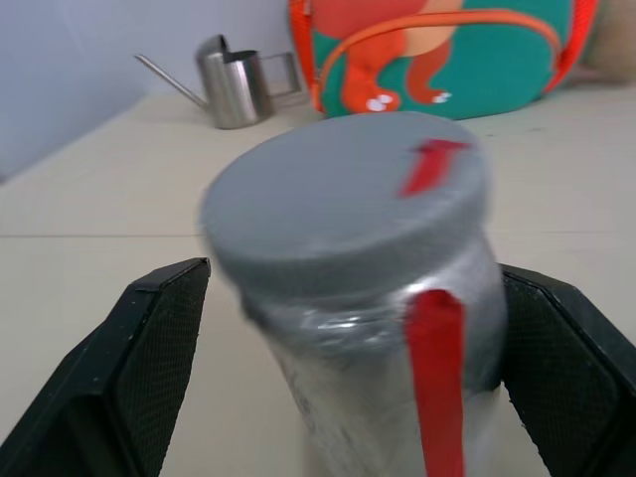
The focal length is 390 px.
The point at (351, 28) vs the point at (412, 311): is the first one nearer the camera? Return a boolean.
False

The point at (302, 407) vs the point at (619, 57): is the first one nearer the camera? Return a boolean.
True

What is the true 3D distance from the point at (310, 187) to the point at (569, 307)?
~49 mm

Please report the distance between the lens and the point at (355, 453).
~77 mm

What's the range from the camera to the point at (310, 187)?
~66 mm

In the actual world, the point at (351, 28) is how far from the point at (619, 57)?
~241 mm

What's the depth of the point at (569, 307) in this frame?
~66 mm

